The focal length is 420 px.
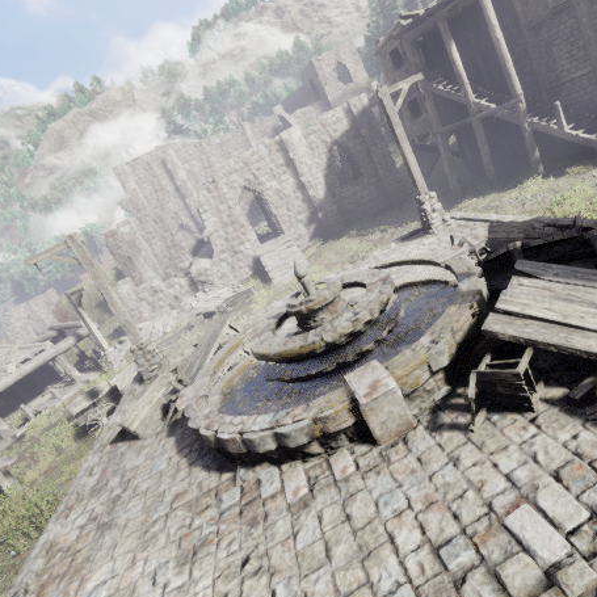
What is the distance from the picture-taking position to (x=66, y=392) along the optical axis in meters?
23.1

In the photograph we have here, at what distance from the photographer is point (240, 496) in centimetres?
615

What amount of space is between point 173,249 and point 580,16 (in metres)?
31.9

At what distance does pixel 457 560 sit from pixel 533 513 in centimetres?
80

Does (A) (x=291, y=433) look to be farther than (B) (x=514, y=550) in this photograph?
Yes

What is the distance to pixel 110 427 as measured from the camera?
10.9 metres

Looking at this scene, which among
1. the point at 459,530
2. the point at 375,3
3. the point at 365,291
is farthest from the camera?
the point at 375,3

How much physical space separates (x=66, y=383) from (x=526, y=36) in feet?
96.5

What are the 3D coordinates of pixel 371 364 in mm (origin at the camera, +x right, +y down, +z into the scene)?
(1052, 899, 5926)

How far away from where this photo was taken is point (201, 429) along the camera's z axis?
696cm

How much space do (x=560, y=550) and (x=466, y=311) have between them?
132 inches

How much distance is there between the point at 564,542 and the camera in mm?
3444

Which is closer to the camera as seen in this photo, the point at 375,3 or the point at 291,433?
the point at 291,433

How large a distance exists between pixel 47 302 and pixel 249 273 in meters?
34.6

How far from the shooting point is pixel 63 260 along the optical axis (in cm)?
1221

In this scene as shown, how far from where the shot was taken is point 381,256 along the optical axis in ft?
45.2

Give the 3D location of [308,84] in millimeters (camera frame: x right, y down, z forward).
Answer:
(1459, -27861, 52590)

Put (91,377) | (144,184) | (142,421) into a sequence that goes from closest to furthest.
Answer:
(142,421), (91,377), (144,184)

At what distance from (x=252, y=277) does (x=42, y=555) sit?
21.8 metres

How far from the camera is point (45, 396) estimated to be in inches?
956

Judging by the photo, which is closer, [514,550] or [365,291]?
[514,550]

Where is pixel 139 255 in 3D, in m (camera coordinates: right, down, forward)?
(-11.73, -3.38, 32.08)

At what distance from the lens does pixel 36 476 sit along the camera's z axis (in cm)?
1474
